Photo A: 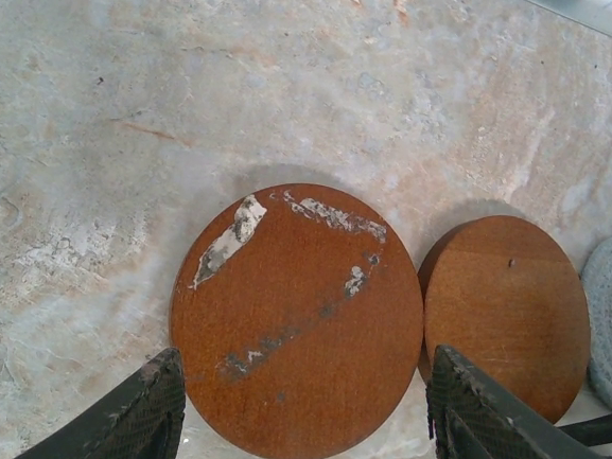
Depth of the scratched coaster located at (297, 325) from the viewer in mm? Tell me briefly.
165 millimetres from the camera.
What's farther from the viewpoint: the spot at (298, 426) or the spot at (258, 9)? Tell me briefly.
That would be the spot at (258, 9).
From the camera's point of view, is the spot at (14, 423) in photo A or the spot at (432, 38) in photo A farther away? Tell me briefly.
I think the spot at (432, 38) in photo A.
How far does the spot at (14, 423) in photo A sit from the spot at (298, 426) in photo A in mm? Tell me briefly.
I'd say 98 millimetres.
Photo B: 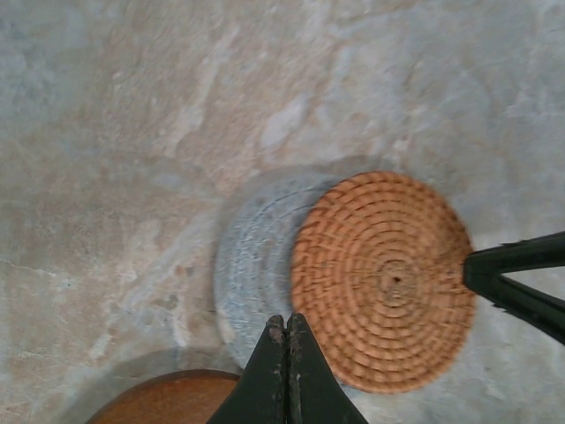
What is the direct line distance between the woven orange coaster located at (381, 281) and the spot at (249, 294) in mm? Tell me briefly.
That's roughly 64 millimetres.
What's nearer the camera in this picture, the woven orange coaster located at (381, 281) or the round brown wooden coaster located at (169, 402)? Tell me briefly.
The round brown wooden coaster is the nearer one.
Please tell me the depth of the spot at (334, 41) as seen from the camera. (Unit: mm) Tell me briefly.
It's 192 millimetres away.
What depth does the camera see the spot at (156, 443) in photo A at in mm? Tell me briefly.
Approximately 82 millimetres.
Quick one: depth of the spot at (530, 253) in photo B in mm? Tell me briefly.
143 millimetres.
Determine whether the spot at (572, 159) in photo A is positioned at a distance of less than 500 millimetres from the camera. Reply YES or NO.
YES.
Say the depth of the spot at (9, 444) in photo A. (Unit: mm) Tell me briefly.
About 135 millimetres from the camera.
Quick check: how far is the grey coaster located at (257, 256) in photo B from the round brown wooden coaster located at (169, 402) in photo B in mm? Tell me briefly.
Best guess: 67 millimetres.
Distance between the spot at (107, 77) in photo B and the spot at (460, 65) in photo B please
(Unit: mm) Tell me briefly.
About 206 millimetres apart.
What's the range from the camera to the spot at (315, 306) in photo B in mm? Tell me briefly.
The depth is 155 millimetres.
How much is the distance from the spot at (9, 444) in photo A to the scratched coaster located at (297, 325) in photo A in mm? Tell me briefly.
It's about 104 millimetres.
